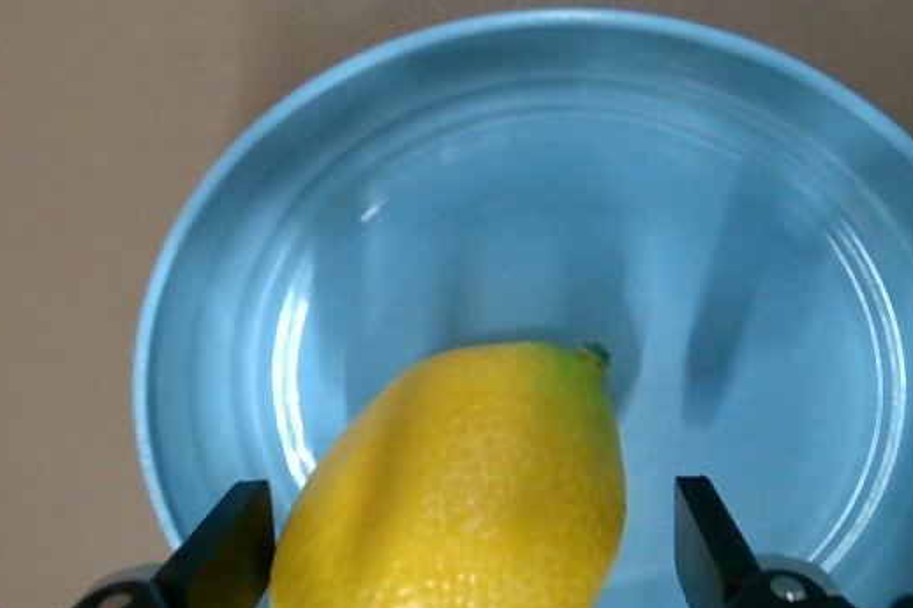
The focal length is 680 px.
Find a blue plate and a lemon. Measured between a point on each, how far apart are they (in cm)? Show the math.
Blue plate: at (651, 187), depth ≈ 14.7 cm
Lemon: at (455, 526), depth ≈ 11.3 cm
Gap across the image ≈ 7.1 cm
Depth gap = 14.7 − 11.3 = 3.4 cm
Total distance = √(gap across the image² + depth gap²) = √(7.1² + 3.4²) = 7.9 cm
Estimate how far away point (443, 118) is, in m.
0.142
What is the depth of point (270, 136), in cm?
13.3
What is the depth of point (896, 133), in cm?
12.3
